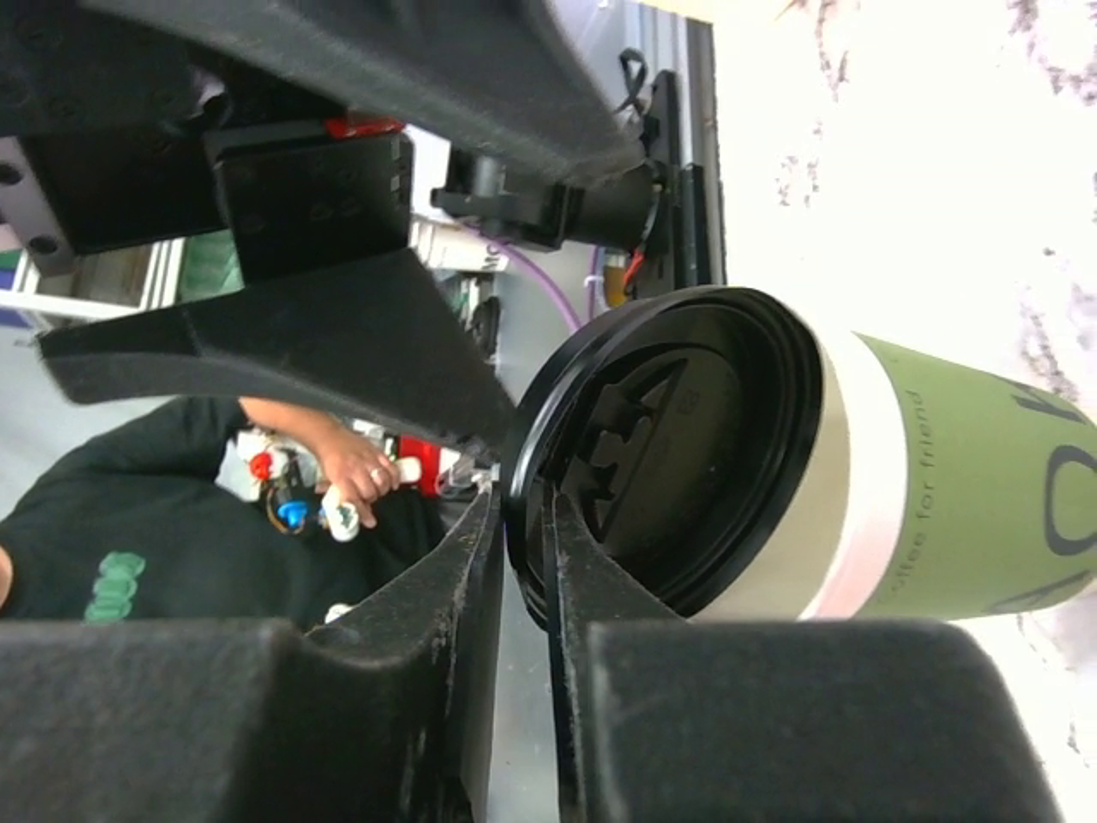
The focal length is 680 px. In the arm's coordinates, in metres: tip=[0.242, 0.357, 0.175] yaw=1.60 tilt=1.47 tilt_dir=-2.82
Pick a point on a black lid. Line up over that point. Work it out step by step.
Black lid: at (672, 419)
Spot straight below the gripper: (536, 505)
Offset right in the image ≈ 0.006 m
Offset up in the image ≈ 0.023 m
Image right, in the arm's axes = (cos(yaw), sin(yaw)) = (cos(1.60), sin(1.60)) = (-0.029, 1.000)
Image up, in the arm's axes = (-sin(yaw), cos(yaw)) = (-1.000, -0.029)
Move = offset right × image right + offset up × image up = 0.006 × (-0.029, 1.000) + 0.023 × (-1.000, -0.029) = (-0.023, 0.005) m
New position = tip + move = (0.242, 0.357) + (-0.023, 0.005) = (0.219, 0.362) m
Distance to move = √((-0.023)² + 0.005²) = 0.024 m
Lined up already (within 0.02 m)? 0.024 ≥ 0.02, so no
